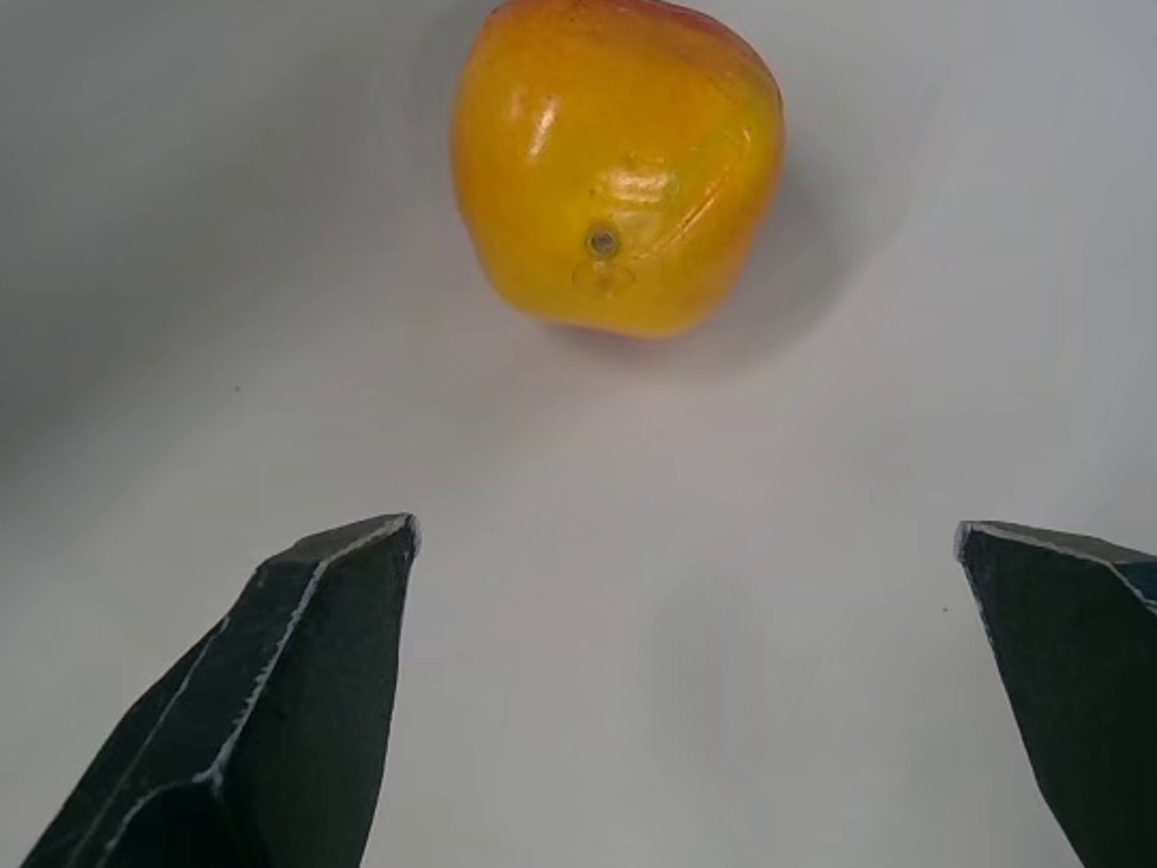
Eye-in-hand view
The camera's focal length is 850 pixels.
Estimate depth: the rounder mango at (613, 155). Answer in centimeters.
Around 14.9 centimeters.
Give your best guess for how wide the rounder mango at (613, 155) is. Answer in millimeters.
The rounder mango at (613, 155): about 61 millimeters.
